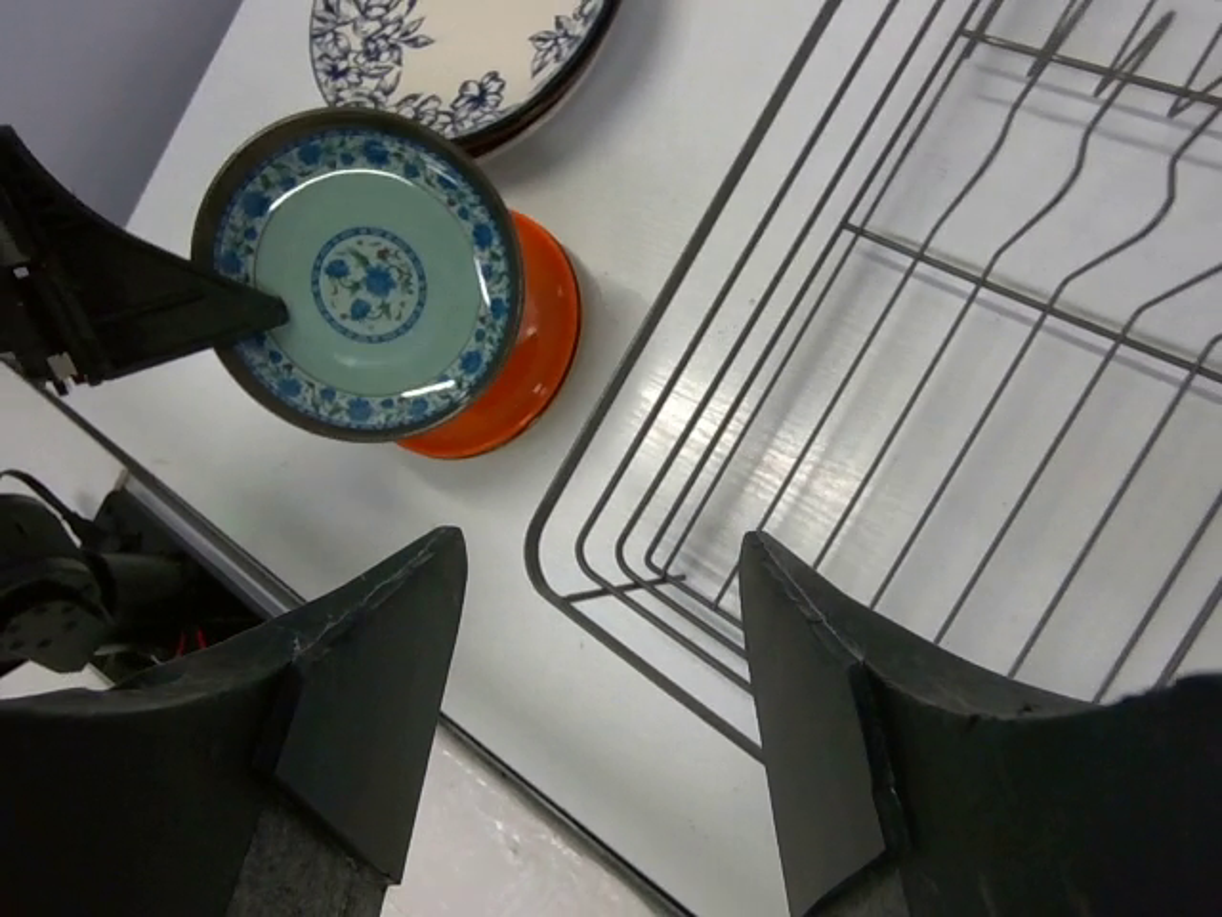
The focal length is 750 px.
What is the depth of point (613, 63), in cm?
44.8
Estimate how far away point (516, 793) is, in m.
0.395
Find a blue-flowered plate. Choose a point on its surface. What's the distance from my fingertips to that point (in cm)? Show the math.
Where the fingertips would meet: pixel (598, 549), depth ≈ 14.9 cm
Blue-flowered plate: pixel (346, 211), depth ≈ 35.0 cm
Ahead = object depth - fingertip depth = 35.0 - 14.9 = 20.1 cm
Right of the fingertips ≈ -12.6 cm
Down from the fingertips ≈ -13.3 cm
Distance = √(ahead² + right² + down²) = √(20.1² + (-12.6)² + (-13.3)²) = 27.2 cm
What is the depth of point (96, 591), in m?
0.408
